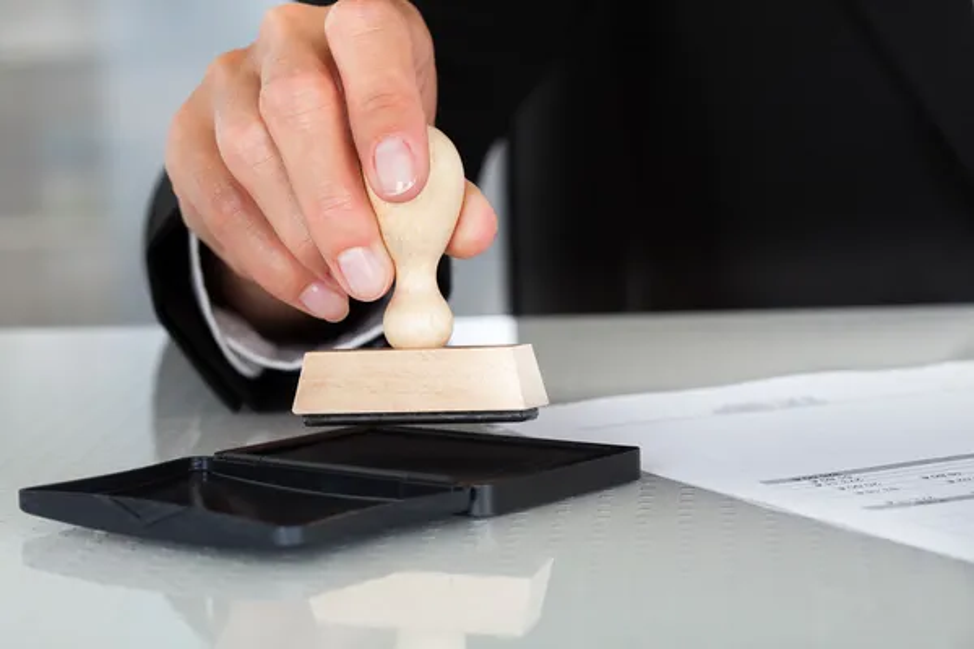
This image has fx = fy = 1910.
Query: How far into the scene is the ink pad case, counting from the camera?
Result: Relative to the camera, the ink pad case sits at a depth of 50.7 cm.
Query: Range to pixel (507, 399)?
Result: The range from the camera to pixel (507, 399) is 54.2 cm.
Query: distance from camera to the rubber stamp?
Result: The distance between the lens and the rubber stamp is 57.3 cm.
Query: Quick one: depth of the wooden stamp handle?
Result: Relative to the camera, the wooden stamp handle sits at a depth of 59.0 cm.
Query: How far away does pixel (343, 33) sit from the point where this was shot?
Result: The depth at pixel (343, 33) is 63.6 cm.
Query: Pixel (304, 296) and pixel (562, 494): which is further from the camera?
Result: Of pixel (304, 296) and pixel (562, 494), the one farther from the camera is pixel (304, 296).
